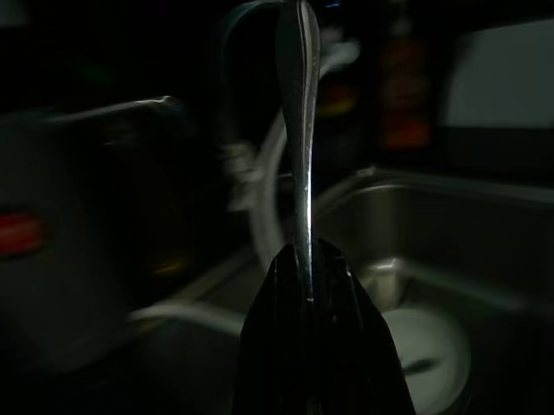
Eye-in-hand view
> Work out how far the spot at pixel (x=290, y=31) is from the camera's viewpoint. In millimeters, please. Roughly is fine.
94 millimeters.
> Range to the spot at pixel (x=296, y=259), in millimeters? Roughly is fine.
88 millimeters.
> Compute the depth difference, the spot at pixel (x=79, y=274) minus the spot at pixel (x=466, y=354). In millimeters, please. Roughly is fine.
-172 millimeters.
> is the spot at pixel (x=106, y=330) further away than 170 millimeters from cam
Yep.
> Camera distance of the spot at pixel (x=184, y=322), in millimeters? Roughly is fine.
385 millimeters.
